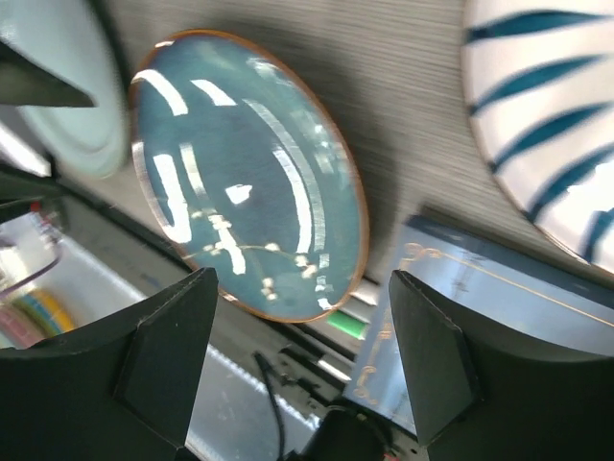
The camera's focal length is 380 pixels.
Relative to my gripper, is the teal plate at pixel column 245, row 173 on the left or the right? Use a full sentence. To center on the teal plate, the arm must translate left.
remaining fingertip advance to the teal plate? Use a full sentence. Depth-wise, along the approach, the teal plate lies in front of the fingers by 13.4 cm.
